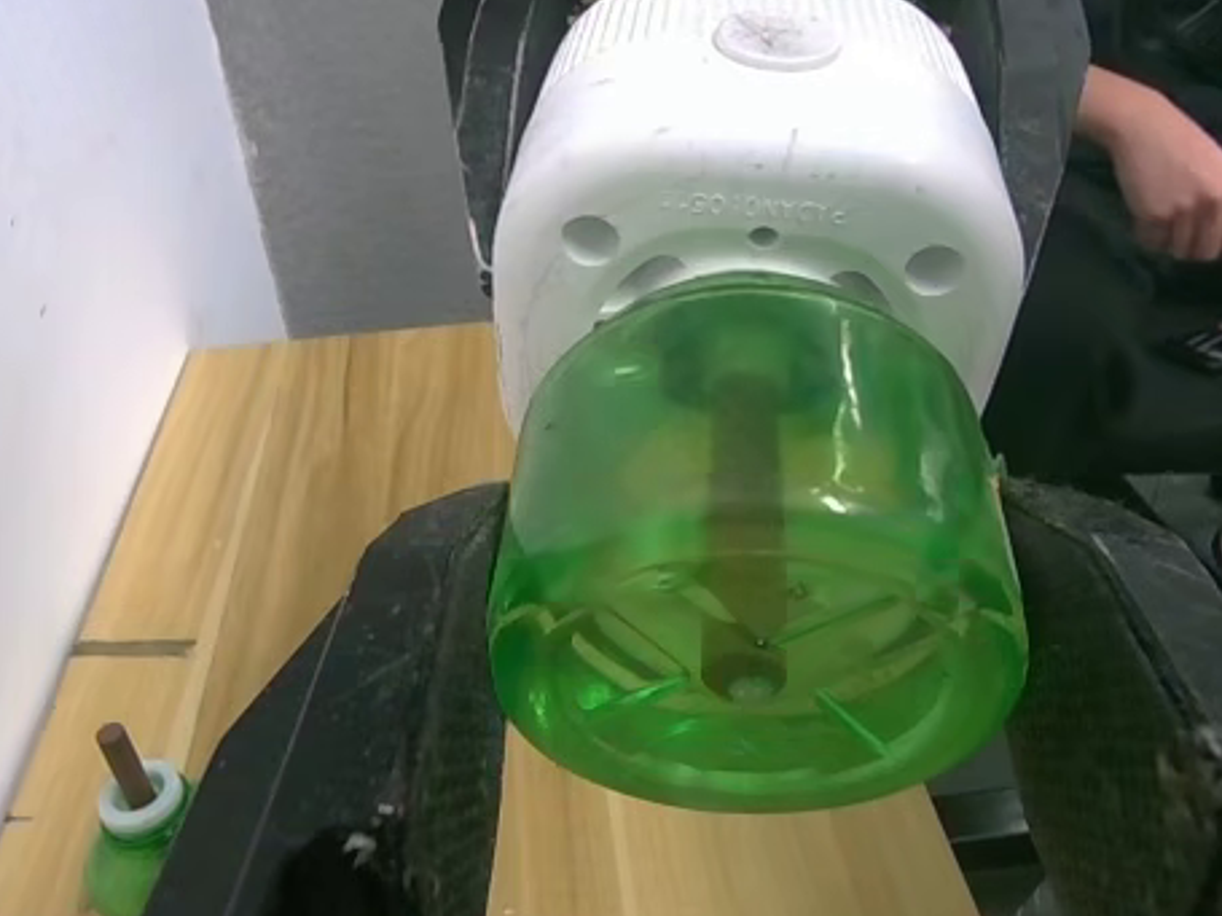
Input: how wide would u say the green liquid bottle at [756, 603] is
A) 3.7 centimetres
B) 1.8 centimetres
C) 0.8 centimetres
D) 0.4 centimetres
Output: A) 3.7 centimetres
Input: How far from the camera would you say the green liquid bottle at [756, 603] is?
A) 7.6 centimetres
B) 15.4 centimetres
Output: A) 7.6 centimetres
